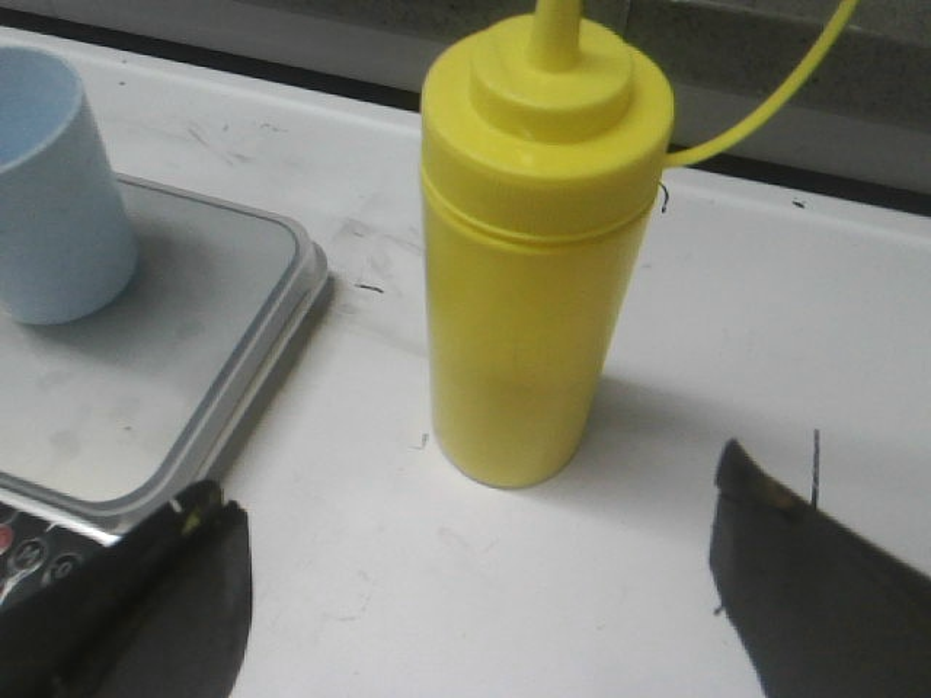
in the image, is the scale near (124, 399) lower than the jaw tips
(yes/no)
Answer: No.
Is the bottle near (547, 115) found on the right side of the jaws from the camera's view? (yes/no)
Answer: Yes.
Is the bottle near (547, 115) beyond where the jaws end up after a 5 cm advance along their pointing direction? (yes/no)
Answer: Yes.
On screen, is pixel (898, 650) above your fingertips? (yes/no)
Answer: No.
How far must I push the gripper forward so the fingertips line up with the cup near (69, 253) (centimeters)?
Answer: That'd be 15.1 cm.
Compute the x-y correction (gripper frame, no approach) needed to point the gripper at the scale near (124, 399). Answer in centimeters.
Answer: Go 12.8 cm left and 4.6 cm down.
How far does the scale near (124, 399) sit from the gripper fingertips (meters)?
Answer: That's about 0.196 m.
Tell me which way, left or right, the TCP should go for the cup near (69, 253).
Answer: Left, no doubt.
